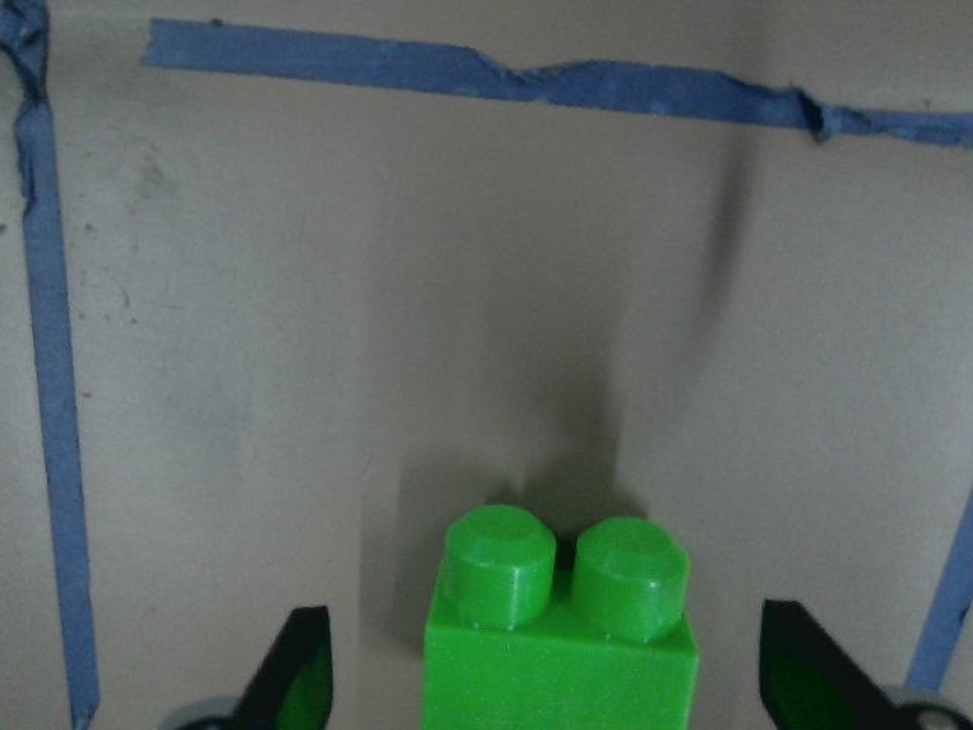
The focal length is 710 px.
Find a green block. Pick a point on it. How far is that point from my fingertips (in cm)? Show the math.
Where the fingertips would meet: pixel (541, 619), depth ≈ 16.0 cm
Green block: pixel (535, 647), depth ≈ 16.0 cm
Forward = object depth - fingertip depth = 16.0 - 16.0 = 0.0 cm
Right of the fingertips ≈ -0.1 cm
Down from the fingertips ≈ 0.6 cm
Total distance = √(forward² + right² + down²) = √(0.0² + (-0.1)² + 0.6²) = 0.6 cm
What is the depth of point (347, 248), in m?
0.169
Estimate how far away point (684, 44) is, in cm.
15.1
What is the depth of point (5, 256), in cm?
17.5
